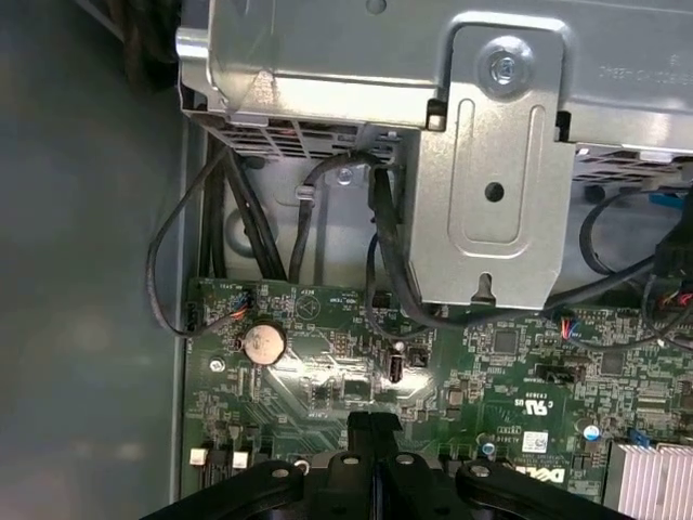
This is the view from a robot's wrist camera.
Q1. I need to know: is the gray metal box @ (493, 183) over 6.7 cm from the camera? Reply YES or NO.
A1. YES.

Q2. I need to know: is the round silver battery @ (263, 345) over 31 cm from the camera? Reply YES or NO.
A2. NO.

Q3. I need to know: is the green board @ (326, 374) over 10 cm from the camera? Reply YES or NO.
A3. YES.

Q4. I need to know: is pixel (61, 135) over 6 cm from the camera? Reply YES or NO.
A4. YES.

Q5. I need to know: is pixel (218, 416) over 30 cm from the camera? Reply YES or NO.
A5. NO.

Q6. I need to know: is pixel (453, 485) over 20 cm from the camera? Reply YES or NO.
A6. NO.

